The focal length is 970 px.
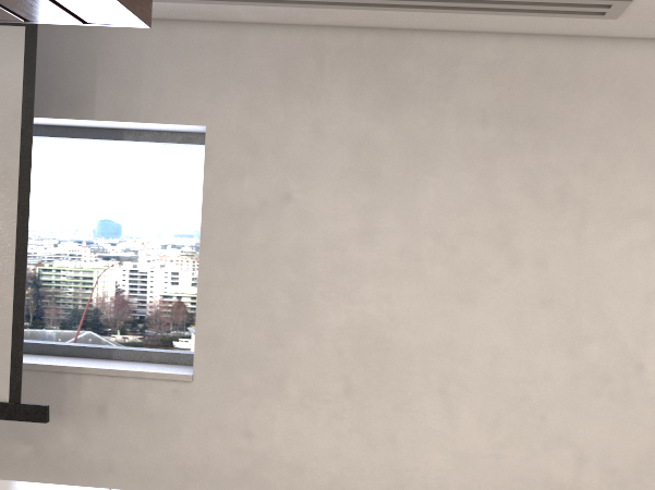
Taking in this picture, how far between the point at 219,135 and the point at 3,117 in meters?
1.17

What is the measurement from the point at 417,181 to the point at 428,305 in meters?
0.70

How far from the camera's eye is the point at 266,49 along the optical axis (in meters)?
5.48

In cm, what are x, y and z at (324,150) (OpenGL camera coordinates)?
(-2, 53, -545)

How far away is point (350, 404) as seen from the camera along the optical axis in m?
5.43

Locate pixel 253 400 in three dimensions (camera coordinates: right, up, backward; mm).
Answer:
(-423, -886, -5483)

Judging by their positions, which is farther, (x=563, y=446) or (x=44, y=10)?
(x=563, y=446)

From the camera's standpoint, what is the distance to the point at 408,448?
5.40 m

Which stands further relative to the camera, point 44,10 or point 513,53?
point 513,53

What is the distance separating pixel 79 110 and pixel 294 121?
4.09ft

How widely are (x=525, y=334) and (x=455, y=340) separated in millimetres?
391

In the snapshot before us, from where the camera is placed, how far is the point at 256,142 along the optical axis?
5482 mm

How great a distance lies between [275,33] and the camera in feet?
18.0

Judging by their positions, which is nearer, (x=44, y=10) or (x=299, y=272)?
(x=44, y=10)

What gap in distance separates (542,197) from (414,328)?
1007 millimetres

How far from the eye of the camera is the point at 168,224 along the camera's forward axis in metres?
5.96

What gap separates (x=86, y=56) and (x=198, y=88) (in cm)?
68

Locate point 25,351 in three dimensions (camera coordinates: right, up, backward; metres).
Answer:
(-1.88, -0.66, -5.99)

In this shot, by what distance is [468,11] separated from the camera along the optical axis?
4876 mm

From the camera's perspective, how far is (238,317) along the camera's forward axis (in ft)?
18.0

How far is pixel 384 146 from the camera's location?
17.8ft
